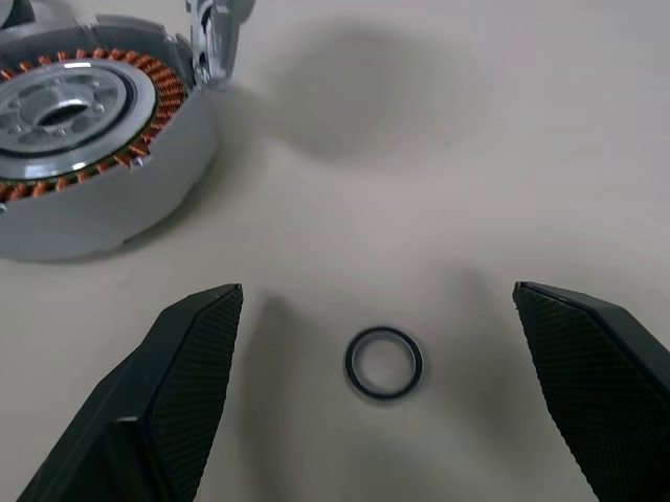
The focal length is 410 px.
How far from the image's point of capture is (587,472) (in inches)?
2.84

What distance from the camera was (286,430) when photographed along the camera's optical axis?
9.9 centimetres

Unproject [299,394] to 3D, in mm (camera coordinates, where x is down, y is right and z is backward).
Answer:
(36, -7, -104)

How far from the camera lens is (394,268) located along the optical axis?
0.125 m

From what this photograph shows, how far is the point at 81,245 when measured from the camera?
4.78 inches

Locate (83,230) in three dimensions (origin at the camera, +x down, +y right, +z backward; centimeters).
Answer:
(-0.6, -7.1, -11.7)

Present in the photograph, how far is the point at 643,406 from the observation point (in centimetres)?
6.1

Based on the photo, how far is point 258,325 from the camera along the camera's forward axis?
11.4 cm

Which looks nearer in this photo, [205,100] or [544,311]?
[544,311]

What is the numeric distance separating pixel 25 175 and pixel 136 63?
0.059m

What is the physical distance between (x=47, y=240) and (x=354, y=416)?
99mm

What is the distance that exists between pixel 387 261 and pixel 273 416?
55 mm

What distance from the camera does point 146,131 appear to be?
128 mm

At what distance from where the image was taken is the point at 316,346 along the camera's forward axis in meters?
0.111

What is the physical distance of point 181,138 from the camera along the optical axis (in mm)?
125

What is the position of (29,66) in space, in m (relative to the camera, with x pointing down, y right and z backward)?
(-0.067, -0.108, -0.147)

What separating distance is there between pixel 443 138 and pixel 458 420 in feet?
0.332

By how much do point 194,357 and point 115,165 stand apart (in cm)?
7.8

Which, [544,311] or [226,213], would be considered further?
[226,213]

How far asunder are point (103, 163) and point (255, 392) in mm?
80
